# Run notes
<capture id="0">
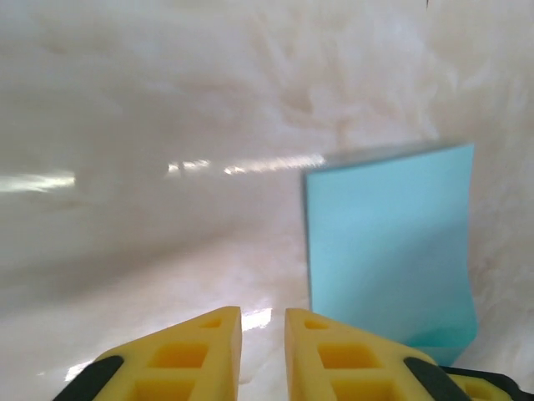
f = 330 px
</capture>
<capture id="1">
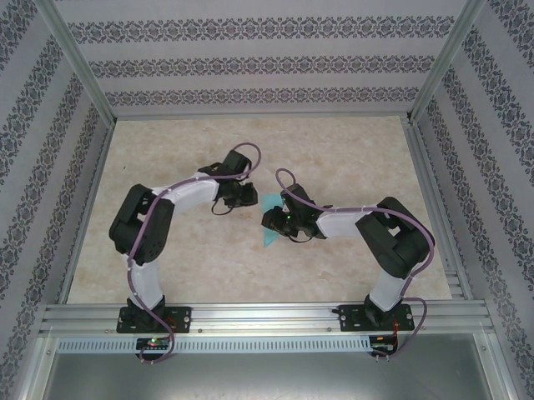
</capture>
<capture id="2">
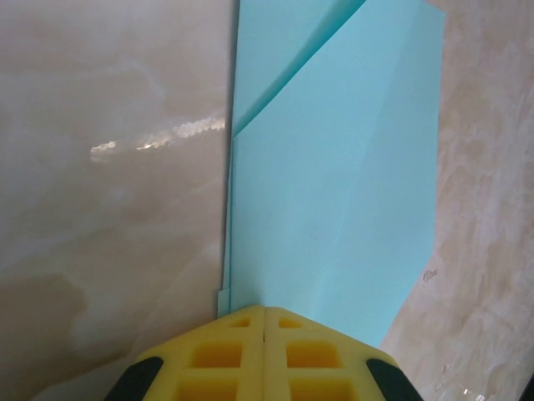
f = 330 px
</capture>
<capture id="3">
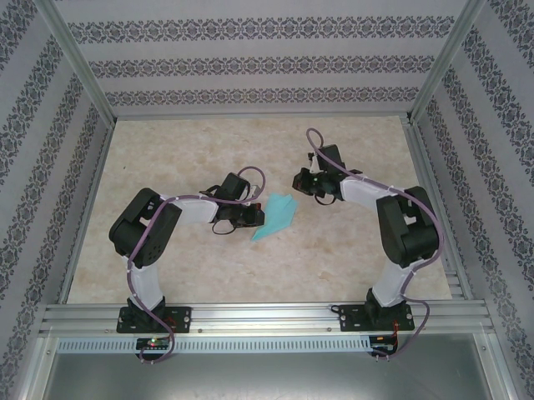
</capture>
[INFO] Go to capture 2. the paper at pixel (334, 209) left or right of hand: Right
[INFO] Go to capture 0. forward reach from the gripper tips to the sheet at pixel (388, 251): 6 centimetres
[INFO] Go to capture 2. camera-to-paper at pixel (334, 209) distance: 11 centimetres
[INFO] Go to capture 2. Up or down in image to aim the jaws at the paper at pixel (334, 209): Up
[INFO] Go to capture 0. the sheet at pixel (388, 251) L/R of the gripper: Right
